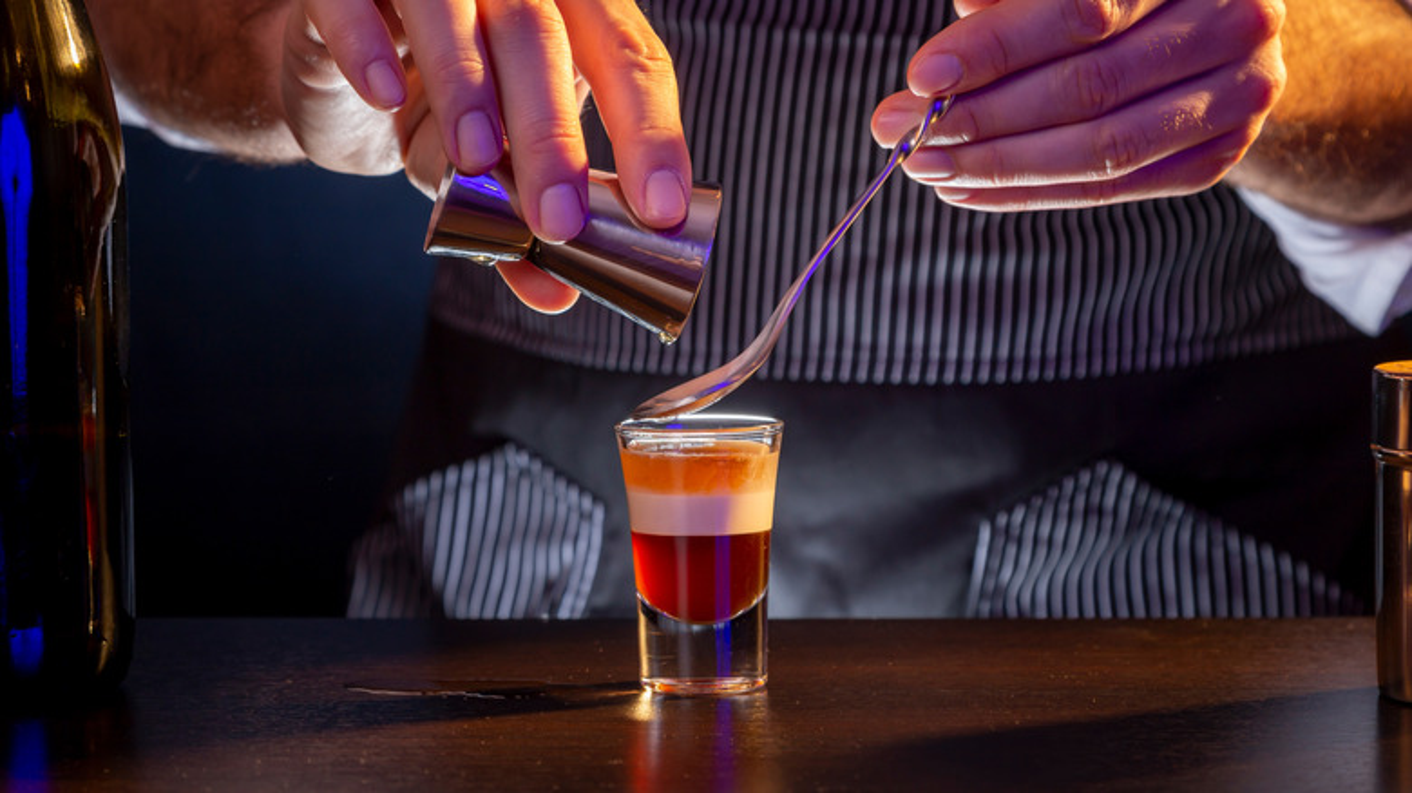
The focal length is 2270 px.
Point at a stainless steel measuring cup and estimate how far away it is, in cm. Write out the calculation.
Location: (594, 254)
Edges: (431, 210), (703, 272)
Span in pixels = √((703 − 431)² + (272 − 210)²) = 279 px
Real span ≈ 7.4 cm
Depth = focal length × real span ÷ span in pixels = 2270 × 7.4 ÷ 279 = 60.2 cm
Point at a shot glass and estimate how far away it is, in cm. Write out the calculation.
Location: (703, 549)
Edges: (699, 415), (699, 694)
Span in pixels = 694 − 415 = 279 px
Real span ≈ 7.7 cm
Depth = focal length × real span ÷ span in pixels = 2270 × 7.7 ÷ 279 = 62.6 cm
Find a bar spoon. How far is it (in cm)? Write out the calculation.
Location: (773, 324)
Edges: (679, 415), (947, 96)
Span in pixels = √((947 − 679)² + (415 − 96)²) = 417 px
Real span ≈ 11.9 cm
Depth = focal length × real span ÷ span in pixels = 2270 × 11.9 ÷ 417 = 64.8 cm
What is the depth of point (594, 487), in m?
0.974
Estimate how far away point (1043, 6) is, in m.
0.692
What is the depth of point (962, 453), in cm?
95.6
